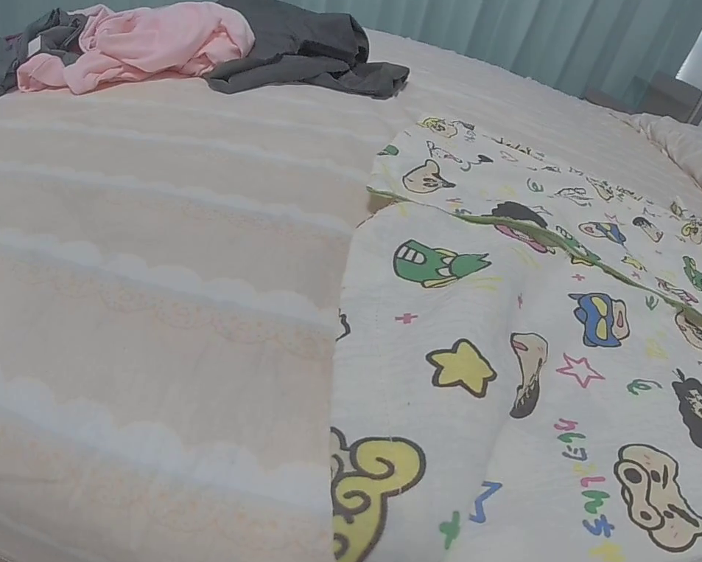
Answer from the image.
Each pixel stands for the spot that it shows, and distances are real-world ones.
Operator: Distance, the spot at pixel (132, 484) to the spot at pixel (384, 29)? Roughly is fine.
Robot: 67 inches
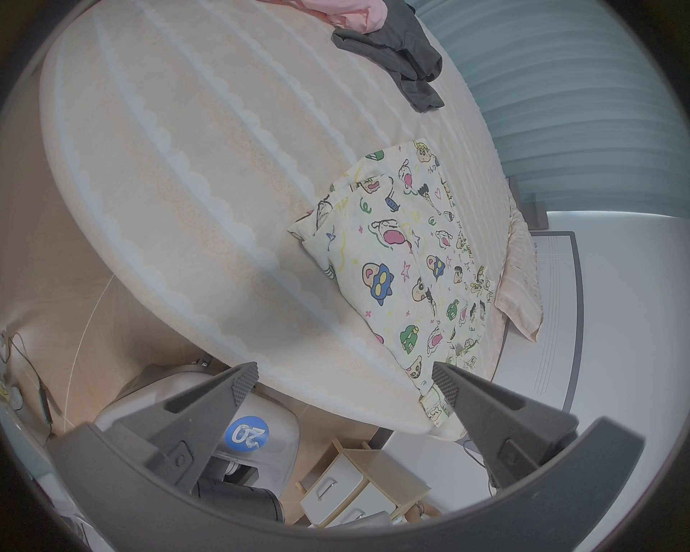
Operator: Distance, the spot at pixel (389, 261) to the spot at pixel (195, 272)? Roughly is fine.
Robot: 8 inches
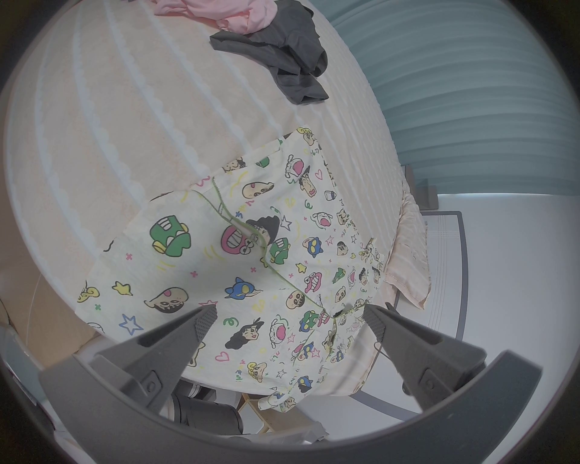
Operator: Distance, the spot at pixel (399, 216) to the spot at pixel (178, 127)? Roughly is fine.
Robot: 39 inches
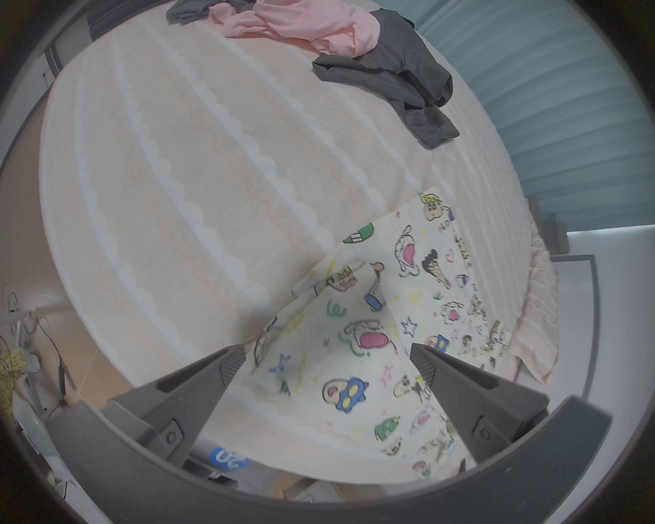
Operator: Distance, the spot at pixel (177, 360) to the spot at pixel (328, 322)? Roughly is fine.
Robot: 5 inches
